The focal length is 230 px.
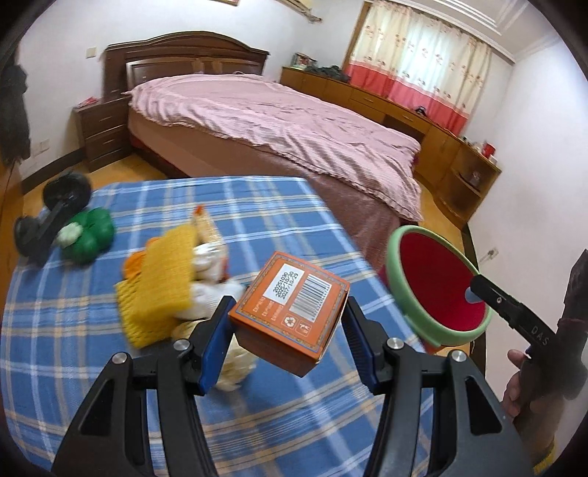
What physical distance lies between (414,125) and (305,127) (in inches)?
84.87

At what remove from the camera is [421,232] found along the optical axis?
0.402m

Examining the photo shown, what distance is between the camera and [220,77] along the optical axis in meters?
1.632

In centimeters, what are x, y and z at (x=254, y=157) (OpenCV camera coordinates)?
(-14.6, -33.9, 83.9)

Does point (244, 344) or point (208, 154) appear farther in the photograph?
point (208, 154)

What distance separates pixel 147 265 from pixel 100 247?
0.119 meters

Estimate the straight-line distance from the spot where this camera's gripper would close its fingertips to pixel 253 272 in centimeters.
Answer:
14.7

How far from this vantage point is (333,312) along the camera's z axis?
0.099m

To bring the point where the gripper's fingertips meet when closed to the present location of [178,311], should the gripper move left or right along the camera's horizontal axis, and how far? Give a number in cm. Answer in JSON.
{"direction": "left", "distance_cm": 8.6}

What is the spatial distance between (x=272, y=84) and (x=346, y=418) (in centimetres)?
273.3

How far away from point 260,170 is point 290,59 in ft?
10.518

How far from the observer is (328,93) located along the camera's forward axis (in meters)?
2.629

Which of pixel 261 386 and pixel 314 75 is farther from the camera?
pixel 314 75

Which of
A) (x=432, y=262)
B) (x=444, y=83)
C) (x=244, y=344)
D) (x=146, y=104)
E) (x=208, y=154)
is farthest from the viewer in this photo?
(x=444, y=83)

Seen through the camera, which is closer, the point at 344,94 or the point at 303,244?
the point at 303,244

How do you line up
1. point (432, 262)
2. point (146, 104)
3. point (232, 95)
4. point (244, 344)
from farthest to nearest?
point (232, 95) > point (146, 104) > point (432, 262) > point (244, 344)

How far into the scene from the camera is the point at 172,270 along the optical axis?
15.9 centimetres

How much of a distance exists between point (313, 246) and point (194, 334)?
25.8cm

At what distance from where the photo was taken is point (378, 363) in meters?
0.069

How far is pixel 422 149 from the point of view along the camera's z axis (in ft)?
7.704

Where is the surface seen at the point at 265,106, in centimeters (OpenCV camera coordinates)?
(-16.9, -88.6, 127.0)

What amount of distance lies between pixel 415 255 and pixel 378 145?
0.898 metres

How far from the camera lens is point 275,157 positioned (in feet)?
2.662

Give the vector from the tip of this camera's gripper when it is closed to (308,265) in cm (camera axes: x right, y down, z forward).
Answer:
(0.9, -2.3, -1.5)

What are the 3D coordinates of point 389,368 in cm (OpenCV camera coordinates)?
(3.6, 4.6, 6.8)

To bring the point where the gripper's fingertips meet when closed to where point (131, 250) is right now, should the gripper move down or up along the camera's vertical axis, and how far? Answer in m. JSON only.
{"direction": "up", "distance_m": 0.025}

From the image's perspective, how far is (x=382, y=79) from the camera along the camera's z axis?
2.286m
